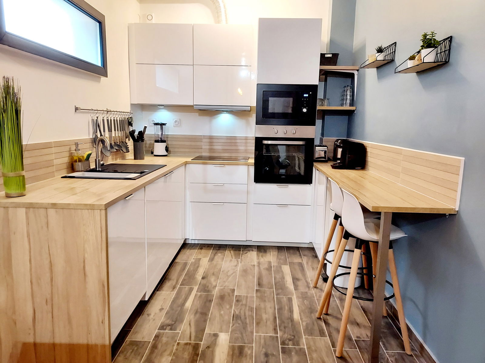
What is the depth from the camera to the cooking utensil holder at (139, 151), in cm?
345.5
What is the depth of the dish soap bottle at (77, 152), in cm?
241.7
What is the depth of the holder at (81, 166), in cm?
250.9
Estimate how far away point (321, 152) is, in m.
3.56
